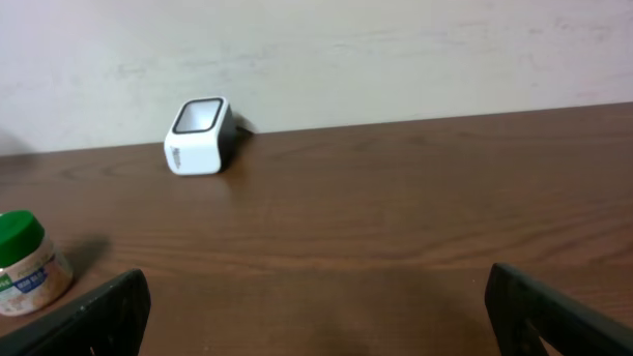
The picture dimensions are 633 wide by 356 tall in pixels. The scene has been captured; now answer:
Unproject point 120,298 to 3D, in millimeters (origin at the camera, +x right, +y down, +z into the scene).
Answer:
(-48, 30, 81)

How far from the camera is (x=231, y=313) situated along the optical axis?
29.2 cm

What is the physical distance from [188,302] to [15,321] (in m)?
0.169

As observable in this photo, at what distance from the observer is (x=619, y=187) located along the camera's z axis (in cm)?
36.5

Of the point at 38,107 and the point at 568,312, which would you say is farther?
the point at 38,107

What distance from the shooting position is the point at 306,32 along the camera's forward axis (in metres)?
0.526

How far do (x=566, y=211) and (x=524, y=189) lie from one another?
4.7cm

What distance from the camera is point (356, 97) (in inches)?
22.59

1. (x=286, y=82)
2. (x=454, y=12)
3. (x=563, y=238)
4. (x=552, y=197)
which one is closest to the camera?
(x=563, y=238)

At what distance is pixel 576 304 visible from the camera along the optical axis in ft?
0.231

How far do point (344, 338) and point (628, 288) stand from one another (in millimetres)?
224

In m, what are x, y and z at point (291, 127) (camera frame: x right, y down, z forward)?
(-0.046, -0.092, 0.615)

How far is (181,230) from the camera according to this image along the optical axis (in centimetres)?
40.4

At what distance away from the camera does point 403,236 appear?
0.345 metres

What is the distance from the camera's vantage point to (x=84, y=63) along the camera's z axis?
58.7 cm

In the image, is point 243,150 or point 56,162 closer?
point 243,150

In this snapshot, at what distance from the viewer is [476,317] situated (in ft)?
0.852

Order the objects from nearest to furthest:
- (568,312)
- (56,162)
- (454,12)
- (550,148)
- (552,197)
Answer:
(568,312), (552,197), (550,148), (454,12), (56,162)

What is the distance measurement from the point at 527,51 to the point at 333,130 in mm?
324

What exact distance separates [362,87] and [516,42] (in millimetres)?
239

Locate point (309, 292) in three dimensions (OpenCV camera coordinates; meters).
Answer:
(-0.007, 0.102, 0.300)

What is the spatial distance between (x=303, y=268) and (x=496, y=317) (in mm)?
247
